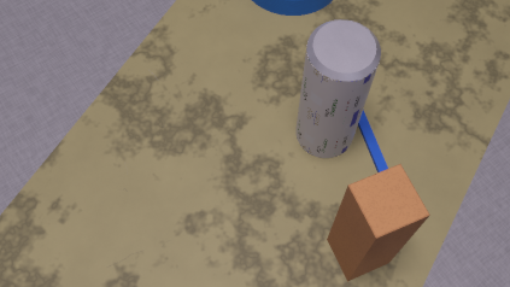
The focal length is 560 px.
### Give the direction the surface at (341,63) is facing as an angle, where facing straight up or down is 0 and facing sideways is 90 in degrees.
0 deg

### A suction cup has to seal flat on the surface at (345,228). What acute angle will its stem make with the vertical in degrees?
90 deg

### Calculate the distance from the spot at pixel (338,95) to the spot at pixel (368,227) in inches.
4.1 in

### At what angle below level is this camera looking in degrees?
63 deg

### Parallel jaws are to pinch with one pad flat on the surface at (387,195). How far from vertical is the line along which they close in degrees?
0 deg

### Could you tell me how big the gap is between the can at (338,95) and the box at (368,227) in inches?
2.6 in

